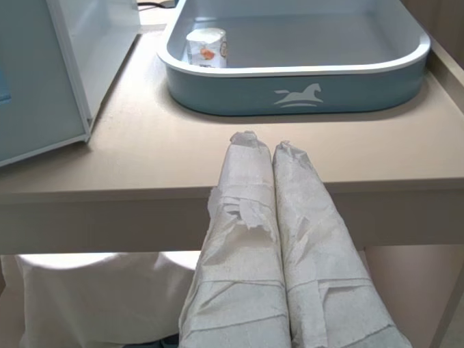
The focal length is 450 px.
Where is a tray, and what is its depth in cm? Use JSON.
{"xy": [329, 43], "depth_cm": 70.1}
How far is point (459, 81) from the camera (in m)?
0.521
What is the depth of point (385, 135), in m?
0.496
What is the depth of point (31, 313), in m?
0.758
